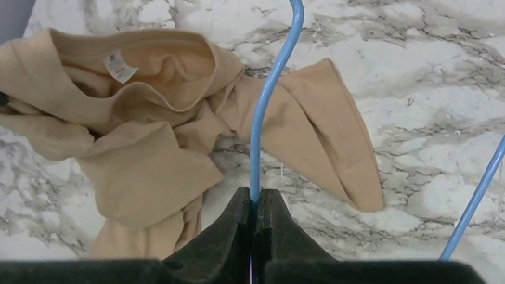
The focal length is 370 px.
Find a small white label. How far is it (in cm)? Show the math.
Location: (117, 66)
Opposite edges: (108, 56), (130, 77)
Span in the image = √((130 - 108)² + (77 - 56)²) = 30 px
Physical span ≈ 2.7 cm
Depth = focal length × physical span / span in the image = 370 × 2.7 / 30 = 33.3 cm
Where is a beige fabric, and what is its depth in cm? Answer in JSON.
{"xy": [141, 135], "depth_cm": 34.7}
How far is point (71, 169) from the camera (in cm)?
54.7
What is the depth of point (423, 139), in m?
0.382
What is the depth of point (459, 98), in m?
0.375
